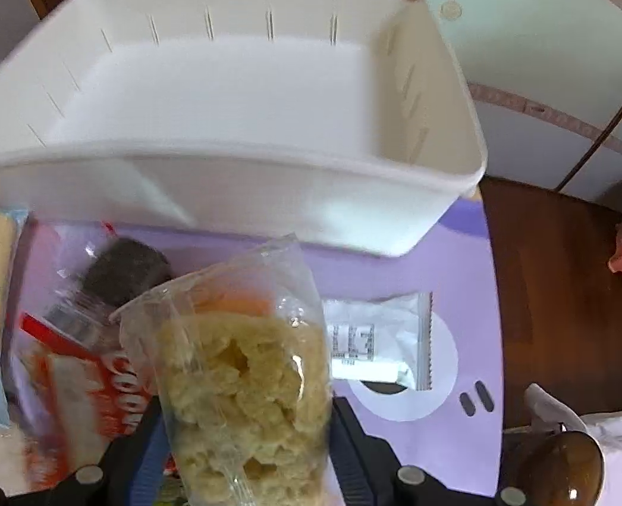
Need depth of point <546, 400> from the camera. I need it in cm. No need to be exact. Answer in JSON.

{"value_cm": 42}

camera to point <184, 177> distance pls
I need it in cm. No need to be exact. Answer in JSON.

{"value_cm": 15}

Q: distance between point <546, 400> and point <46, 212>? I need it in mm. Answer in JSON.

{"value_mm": 615}

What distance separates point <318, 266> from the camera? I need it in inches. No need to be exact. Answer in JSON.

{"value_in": 8}

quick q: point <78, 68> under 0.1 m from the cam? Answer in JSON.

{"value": false}

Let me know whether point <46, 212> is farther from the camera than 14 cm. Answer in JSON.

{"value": true}

